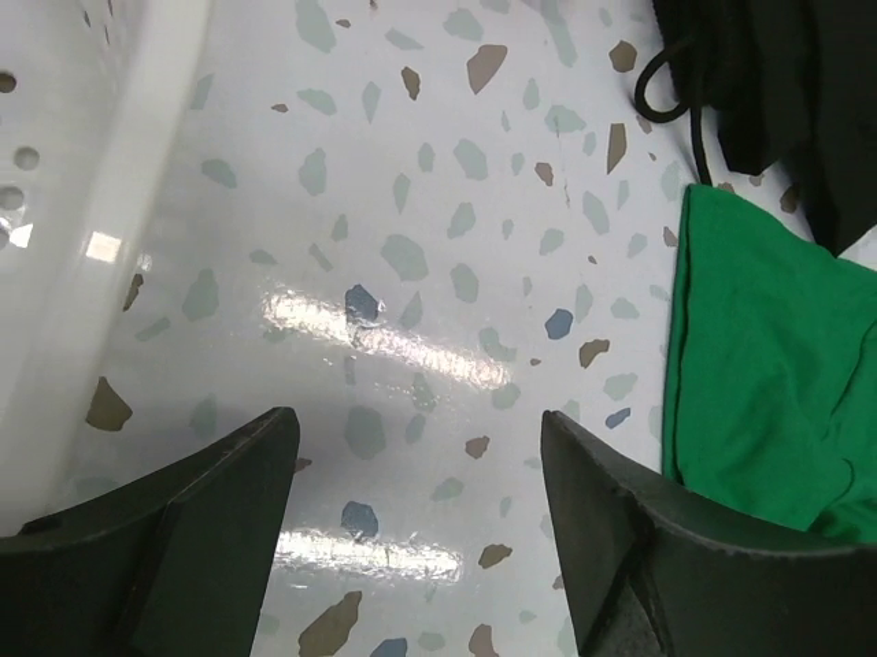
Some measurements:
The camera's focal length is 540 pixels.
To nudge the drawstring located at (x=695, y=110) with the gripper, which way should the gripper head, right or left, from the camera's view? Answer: right
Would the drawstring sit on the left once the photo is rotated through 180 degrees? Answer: yes
